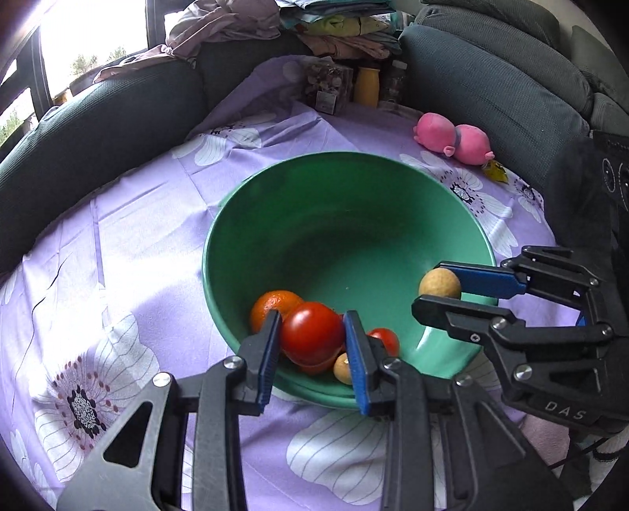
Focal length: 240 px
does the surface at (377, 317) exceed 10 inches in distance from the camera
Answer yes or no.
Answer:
no
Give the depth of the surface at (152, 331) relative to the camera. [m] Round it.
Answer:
It's roughly 0.15 meters from the lens.
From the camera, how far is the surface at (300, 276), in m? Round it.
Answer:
0.22 meters.
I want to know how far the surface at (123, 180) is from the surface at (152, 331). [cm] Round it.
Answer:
I'd say 32 centimeters.
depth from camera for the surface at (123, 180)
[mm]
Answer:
About 309 millimeters from the camera.
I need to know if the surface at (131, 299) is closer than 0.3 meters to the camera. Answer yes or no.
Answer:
yes
